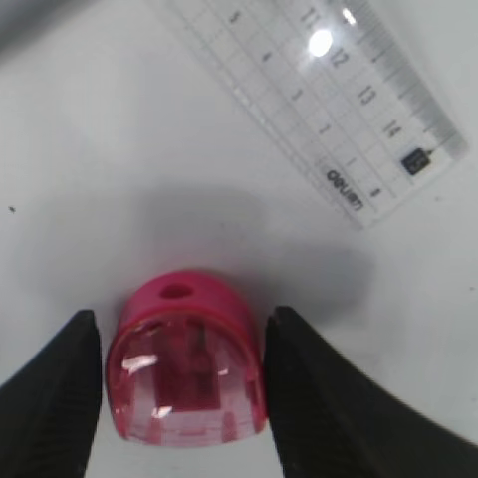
The physical width of the pink pencil sharpener at pixel (x=185, y=364) comes out to 35mm.
